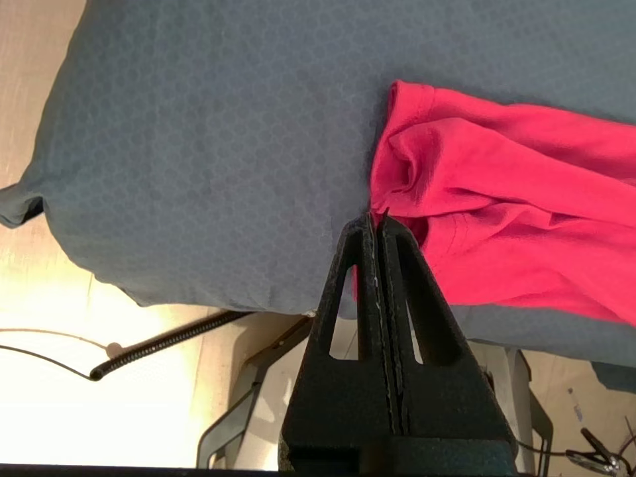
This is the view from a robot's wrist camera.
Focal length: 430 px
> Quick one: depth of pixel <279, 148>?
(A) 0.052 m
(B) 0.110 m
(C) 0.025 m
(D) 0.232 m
(D)
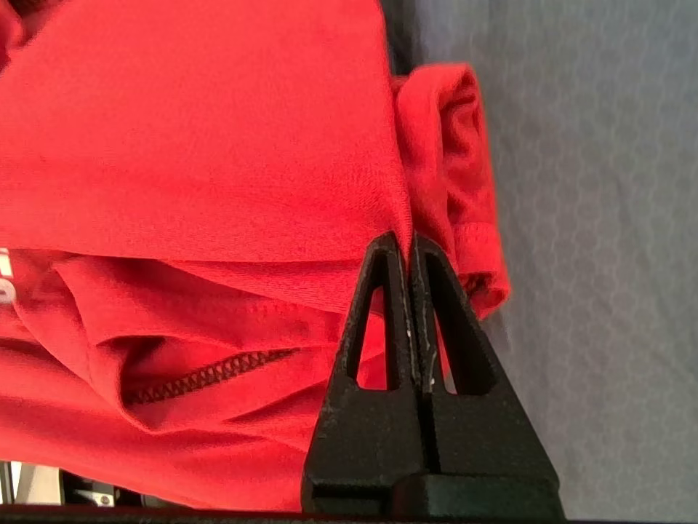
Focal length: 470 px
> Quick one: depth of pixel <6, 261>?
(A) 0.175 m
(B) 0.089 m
(A)
